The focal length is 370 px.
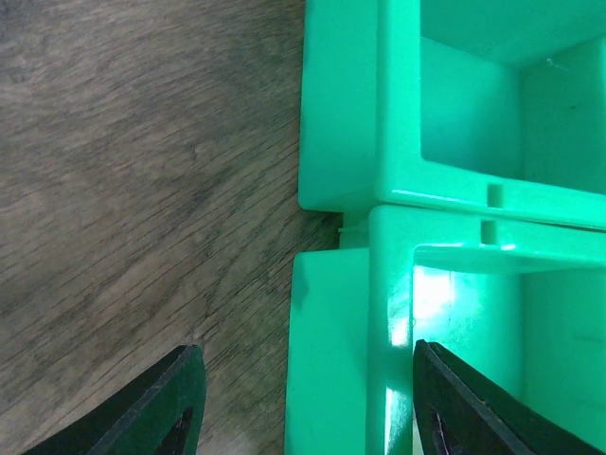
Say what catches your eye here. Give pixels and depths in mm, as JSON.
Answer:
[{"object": "joined green bins", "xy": [341, 142], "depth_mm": 118}]

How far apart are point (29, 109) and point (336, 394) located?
0.14m

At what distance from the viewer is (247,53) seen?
0.523 ft

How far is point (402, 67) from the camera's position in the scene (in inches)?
3.50

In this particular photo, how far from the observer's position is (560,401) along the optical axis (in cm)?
19.2

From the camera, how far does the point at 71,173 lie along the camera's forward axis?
0.13m

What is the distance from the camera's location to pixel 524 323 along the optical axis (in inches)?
8.31

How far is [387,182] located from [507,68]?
0.621 ft

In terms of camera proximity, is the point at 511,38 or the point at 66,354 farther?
the point at 511,38

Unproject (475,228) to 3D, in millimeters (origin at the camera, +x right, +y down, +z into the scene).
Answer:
(44, 0, 97)

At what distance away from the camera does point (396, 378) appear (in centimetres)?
8.4

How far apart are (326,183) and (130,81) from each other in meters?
0.09

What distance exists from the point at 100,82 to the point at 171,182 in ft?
0.14

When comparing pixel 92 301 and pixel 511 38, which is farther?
pixel 511 38

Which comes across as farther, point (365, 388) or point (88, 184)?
point (88, 184)

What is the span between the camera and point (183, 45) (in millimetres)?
148

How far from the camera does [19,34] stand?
4.97 inches

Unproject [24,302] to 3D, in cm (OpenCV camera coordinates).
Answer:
(-9.3, 2.4, 12.1)
